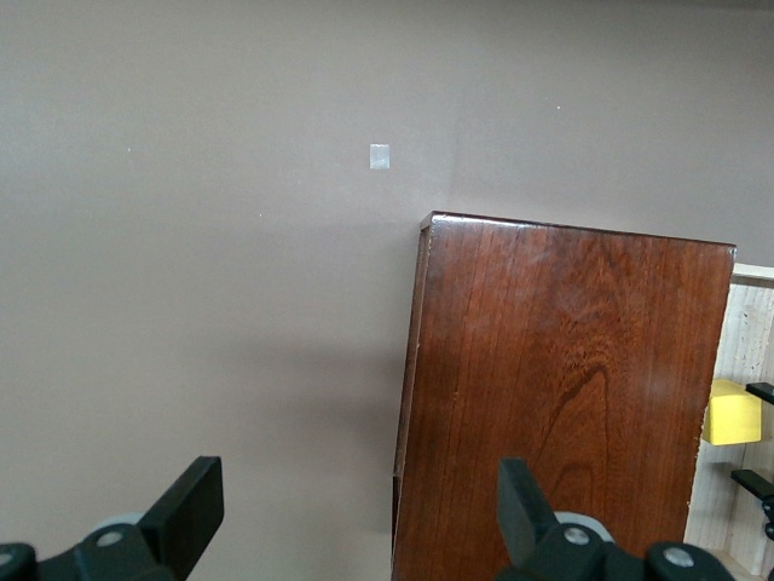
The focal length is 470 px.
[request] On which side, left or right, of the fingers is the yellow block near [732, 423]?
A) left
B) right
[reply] B
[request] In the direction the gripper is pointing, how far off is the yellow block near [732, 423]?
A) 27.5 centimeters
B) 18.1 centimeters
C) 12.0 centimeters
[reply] A
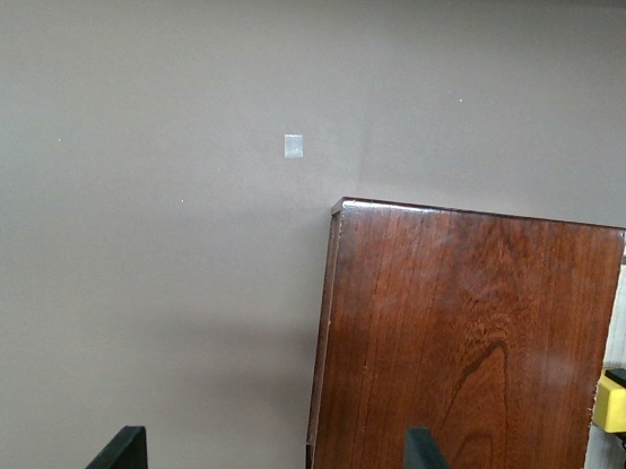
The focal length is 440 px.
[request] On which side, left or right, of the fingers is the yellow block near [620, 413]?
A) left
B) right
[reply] B
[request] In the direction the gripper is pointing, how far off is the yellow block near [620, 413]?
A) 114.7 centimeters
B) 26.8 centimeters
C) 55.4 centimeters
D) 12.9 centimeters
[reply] B
